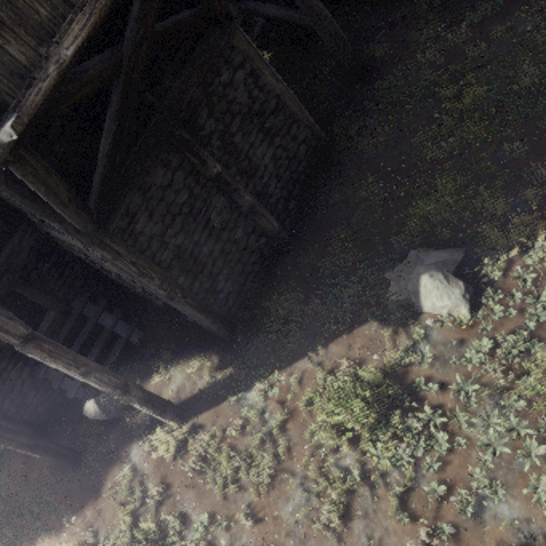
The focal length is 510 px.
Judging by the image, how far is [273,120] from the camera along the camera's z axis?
37.6 feet

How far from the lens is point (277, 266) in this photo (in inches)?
478

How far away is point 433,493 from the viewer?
25.7ft

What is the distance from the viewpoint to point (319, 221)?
1208 centimetres

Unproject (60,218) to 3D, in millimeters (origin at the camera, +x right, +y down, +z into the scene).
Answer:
(-3710, -942, 8490)

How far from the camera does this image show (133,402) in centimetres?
1062

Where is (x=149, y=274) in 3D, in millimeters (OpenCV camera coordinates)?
(-2494, 35, 9960)

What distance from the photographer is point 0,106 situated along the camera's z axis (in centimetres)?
568

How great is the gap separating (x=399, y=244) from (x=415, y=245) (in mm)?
350

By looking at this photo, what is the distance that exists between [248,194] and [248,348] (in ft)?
11.2

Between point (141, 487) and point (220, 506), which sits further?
point (141, 487)

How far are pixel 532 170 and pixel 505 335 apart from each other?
10.7 feet

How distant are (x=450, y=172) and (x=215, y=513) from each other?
8180 mm

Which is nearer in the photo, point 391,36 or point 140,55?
point 140,55

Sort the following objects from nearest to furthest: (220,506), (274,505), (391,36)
1. (274,505)
2. (220,506)
3. (391,36)

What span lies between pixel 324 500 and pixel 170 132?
7160 millimetres

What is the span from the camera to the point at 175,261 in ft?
34.2

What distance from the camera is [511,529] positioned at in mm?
7148

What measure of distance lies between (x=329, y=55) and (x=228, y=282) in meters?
7.85

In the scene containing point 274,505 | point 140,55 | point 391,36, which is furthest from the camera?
point 391,36

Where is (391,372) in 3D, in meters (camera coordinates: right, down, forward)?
(2.00, 1.74, 9.23)

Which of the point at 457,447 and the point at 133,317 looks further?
the point at 133,317

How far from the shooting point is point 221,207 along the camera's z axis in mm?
10898
